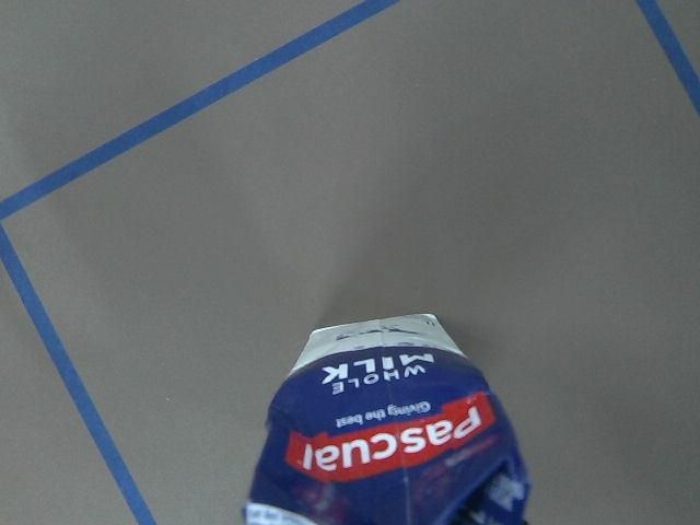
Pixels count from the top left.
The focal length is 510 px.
Input: which of pixel (154, 247) and pixel (510, 473) does the camera see from farther away
Output: pixel (154, 247)
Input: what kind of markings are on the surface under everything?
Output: it's a plain grey-brown surface with straight blue lines that meet at a corner.
Input: distance from camera to pixel (219, 316)? [centimetres] Number only.
Output: 29.9
Input: What's the depth to pixel (313, 247)? [centimetres] Number only.
Output: 29.6
Input: Would you say the carton near (394, 439) sits under 6.8 cm away from the camera?
Output: no
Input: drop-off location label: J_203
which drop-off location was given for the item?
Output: J_203
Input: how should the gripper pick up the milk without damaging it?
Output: grip the sides gently, don't squeeze hard
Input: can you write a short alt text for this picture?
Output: a pascual whole milk package seen from above on a flat surface marked with blue lines.
